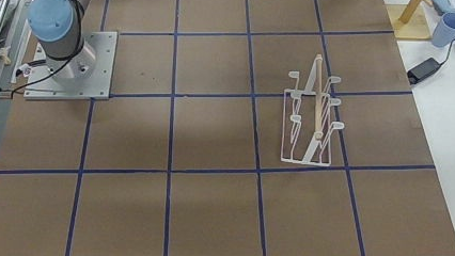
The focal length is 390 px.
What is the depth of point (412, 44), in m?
1.368
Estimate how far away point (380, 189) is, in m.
1.031
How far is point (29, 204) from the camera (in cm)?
102.0
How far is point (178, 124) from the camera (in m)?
1.133
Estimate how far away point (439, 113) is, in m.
1.232
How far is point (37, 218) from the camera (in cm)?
100.2
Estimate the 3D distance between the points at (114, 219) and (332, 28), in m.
0.905
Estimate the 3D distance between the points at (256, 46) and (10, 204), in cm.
84.5
